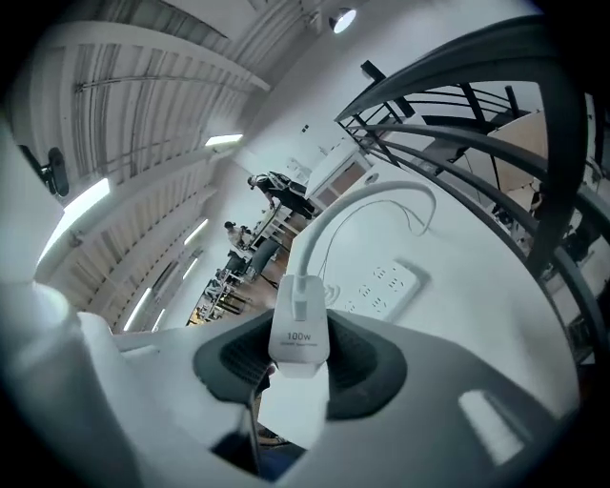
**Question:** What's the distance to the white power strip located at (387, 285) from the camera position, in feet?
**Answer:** 0.7

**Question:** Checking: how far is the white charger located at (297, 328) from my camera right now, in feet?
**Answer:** 0.3

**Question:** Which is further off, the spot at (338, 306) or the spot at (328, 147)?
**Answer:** spot at (328, 147)

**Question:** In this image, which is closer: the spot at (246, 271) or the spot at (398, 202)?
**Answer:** spot at (398, 202)

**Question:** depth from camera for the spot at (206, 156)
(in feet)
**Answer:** 7.9

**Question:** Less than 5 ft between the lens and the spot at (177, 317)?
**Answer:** No.

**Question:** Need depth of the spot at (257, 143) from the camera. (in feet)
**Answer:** 10.7

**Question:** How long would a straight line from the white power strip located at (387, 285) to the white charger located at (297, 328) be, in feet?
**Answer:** 0.7

